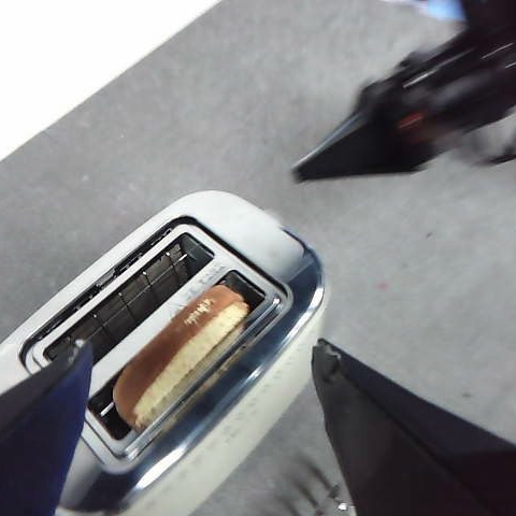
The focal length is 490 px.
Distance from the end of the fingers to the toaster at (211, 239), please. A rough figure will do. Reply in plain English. Around 25 centimeters to the toaster at (211, 239).
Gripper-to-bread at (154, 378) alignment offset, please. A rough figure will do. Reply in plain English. Go 3 centimeters to the left and 9 centimeters down.
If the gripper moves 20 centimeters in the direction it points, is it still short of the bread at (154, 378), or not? nope
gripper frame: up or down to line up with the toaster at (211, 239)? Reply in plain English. To aim directly at the toaster at (211, 239), the end effector must shift, in its own frame, down.
